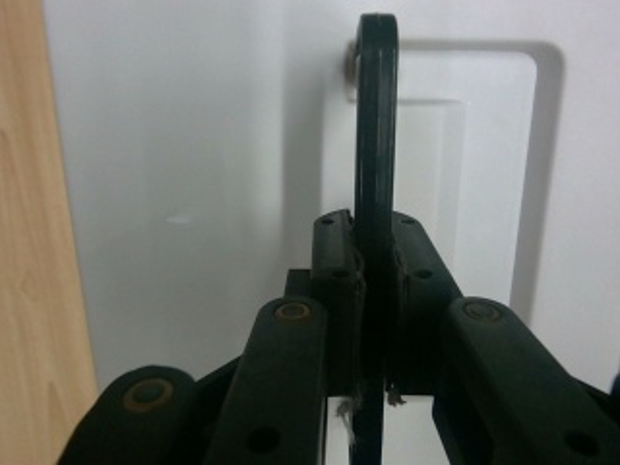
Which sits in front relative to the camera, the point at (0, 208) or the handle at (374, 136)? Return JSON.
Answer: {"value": "handle at (374, 136)"}
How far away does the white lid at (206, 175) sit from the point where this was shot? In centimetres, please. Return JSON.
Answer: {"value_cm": 14.2}
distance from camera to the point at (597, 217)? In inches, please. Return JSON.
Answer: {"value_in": 5.8}
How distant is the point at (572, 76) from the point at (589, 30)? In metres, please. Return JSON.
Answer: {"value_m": 0.015}
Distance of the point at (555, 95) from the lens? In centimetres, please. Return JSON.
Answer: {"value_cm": 13.7}
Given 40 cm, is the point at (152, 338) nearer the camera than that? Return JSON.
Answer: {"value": true}
